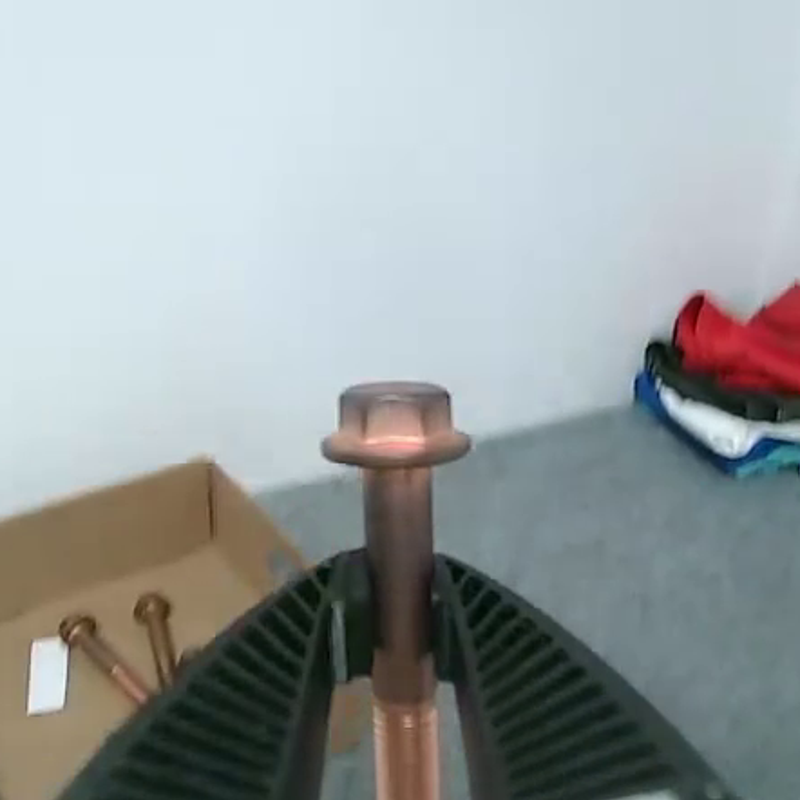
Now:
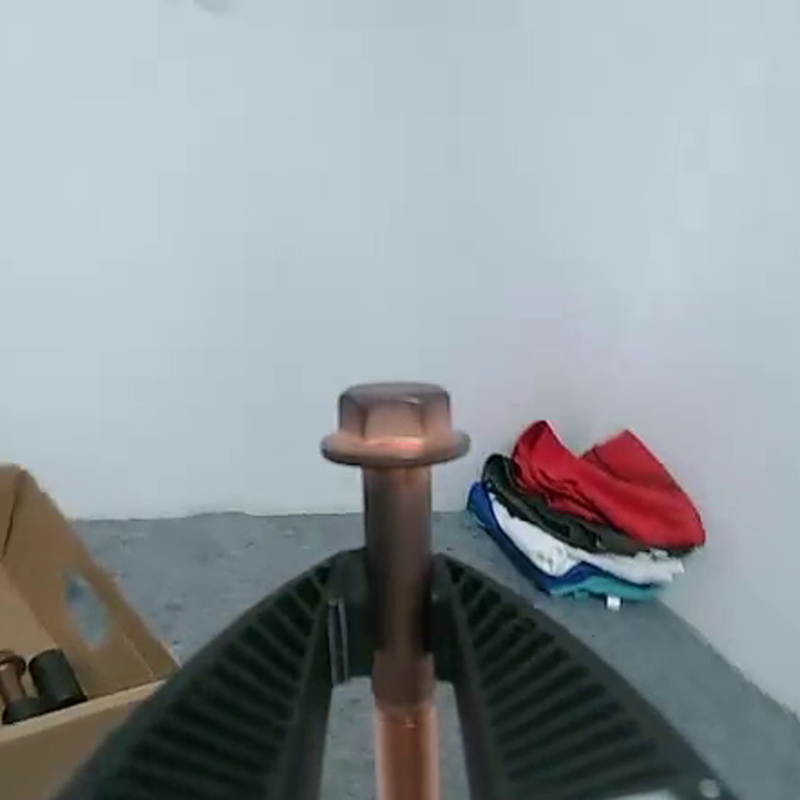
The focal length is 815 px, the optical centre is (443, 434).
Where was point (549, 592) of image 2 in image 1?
[734, 474]
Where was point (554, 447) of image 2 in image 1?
[717, 320]
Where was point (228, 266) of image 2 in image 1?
[343, 227]
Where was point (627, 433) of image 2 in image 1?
[797, 285]
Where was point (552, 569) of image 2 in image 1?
[734, 449]
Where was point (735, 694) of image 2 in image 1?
out of view
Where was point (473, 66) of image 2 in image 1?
out of view
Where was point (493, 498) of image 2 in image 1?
[660, 385]
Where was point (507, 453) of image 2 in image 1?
[667, 336]
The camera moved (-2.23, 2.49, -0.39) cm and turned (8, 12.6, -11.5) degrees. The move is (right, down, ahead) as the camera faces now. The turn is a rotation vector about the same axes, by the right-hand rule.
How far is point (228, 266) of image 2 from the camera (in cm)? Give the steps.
In image 1: (343, 227)
Lens distortion: small
With the camera's turn undone = (343, 227) rotated by (-8, -12.6, 11.5) degrees = (193, 303)
Shift in y = 303 - 266 = 37 px
Pixels from centre = 303 - 434 = -131 px
Depth = (focal length × move down - pixels from centre × move ahead) / shift = (815 × 2.49 - (-131) × (-0.39)) / 37 = (2029.35 - 51.09) / 37 = 1978.26 / 37 = 53.5 cm
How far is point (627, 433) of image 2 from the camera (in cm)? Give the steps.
In image 1: (797, 285)
Lens distortion: small
With the camera's turn undone = (797, 285) rotated by (-8, -12.6, 11.5) degrees = (608, 457)
Shift in y = 457 - 433 = 24 px
Pixels from centre = 457 - 434 = 23 px
Depth = (focal length × move down - pixels from centre × move ahead) / shift = (815 × 2.49 - 23 × (-0.39)) / 24 = (2029.35 - (-8.97)) / 24 = 2038.32 / 24 = 84.9 cm
